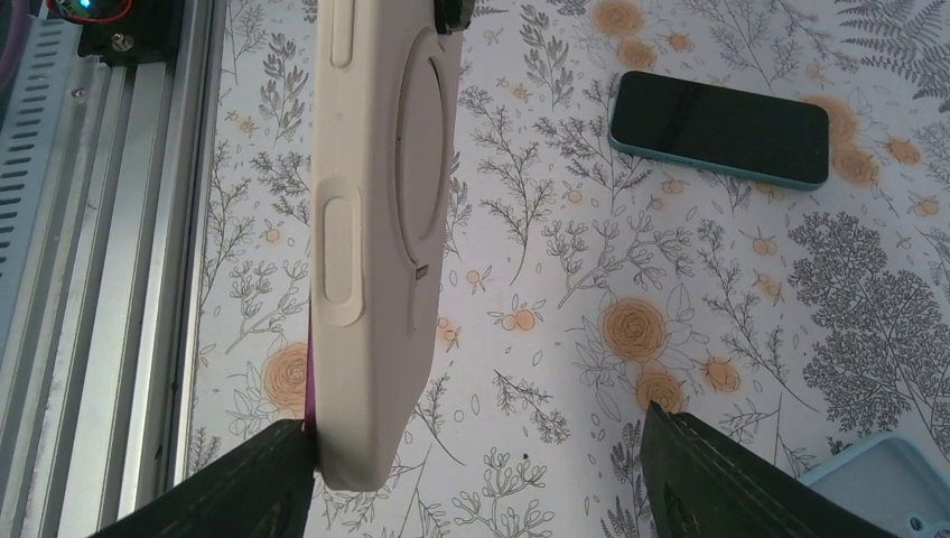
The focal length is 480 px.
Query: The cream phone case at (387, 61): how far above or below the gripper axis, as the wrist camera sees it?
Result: Viewed through the wrist-mounted camera, the cream phone case is displaced vertically from the gripper's boresight by 6.9 centimetres up.
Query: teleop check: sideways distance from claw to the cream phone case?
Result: Compared with the fingertips, the cream phone case sits off to the side by 1.9 centimetres left.
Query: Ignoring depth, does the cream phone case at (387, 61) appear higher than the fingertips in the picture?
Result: Yes.
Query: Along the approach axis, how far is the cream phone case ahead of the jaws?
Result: Depth-wise, along the approach, the cream phone case lies in front of the fingers by 2.1 centimetres.
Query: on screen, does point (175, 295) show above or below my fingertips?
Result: In the photo, point (175, 295) is above the fingertips.
